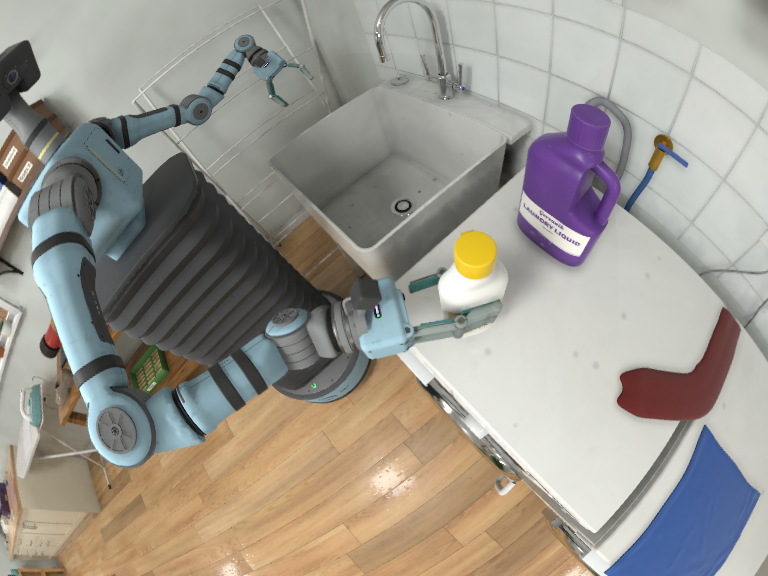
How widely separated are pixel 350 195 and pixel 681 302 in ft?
3.60

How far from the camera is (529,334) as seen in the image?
463 millimetres

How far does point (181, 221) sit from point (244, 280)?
0.22 m

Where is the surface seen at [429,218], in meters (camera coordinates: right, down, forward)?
(0.103, -0.158, 0.662)

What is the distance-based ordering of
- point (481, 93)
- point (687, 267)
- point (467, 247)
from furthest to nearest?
point (481, 93) > point (687, 267) > point (467, 247)

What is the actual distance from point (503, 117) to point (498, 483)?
1039 millimetres

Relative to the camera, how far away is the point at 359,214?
1062mm

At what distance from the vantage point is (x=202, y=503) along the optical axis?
1.23 m

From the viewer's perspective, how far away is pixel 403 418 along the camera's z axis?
124.1 cm

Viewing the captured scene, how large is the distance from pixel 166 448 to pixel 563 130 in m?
0.97

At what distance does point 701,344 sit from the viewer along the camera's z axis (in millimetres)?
342

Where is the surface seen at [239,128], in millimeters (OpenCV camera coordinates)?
(-711, -785, 1211)

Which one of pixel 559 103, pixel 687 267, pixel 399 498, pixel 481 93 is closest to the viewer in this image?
pixel 687 267

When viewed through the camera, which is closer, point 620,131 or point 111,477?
point 620,131

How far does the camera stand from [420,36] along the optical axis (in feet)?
2.28

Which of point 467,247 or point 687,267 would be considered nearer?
point 467,247

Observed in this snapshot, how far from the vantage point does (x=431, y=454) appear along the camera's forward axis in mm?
1143

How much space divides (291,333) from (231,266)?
348 mm

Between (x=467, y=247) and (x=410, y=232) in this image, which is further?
(x=410, y=232)

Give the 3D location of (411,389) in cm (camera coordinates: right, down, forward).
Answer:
(12.3, 45.6, 128.9)

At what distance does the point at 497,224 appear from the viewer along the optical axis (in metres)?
0.57

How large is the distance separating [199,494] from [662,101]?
2.49 metres

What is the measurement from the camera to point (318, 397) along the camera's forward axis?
44.75 inches
